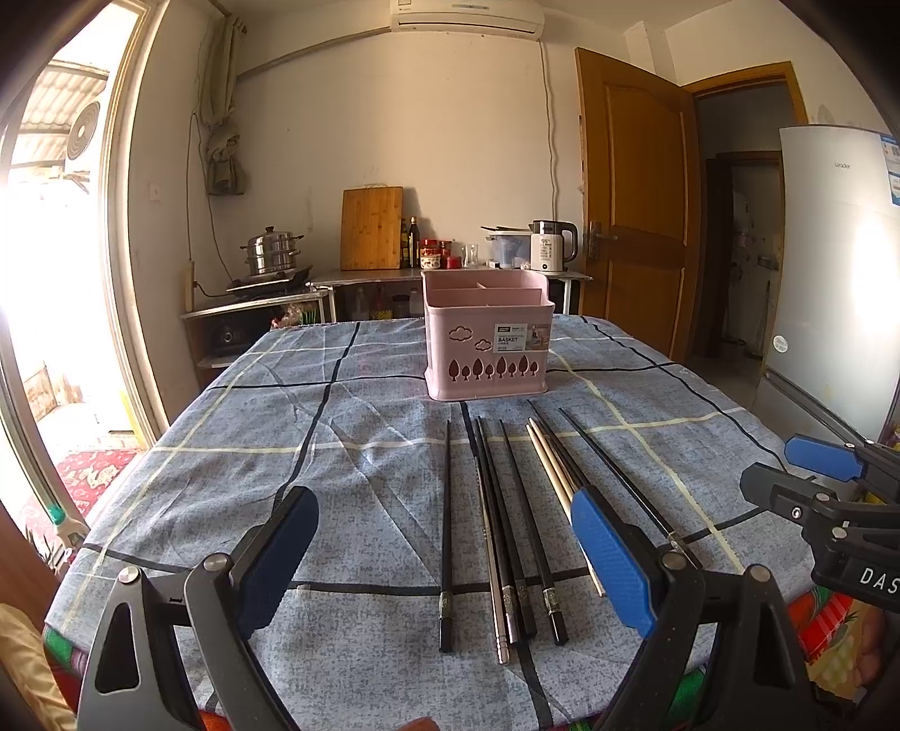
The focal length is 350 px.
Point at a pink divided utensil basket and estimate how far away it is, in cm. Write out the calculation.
Position in the image: (489, 321)
Edge pixels: (426, 336), (550, 333)
Apparent size = sqrt((550 - 426)^2 + (336 - 333)^2) = 124 px
Actual size: about 14.4 cm
Depth = focal length * actual size / apparent size = 350 * 14.4 / 124 = 40.6 cm
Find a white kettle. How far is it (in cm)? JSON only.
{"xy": [548, 244], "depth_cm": 130.3}
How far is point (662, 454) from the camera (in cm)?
28.9
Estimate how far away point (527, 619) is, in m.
0.159
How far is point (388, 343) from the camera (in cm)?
58.9
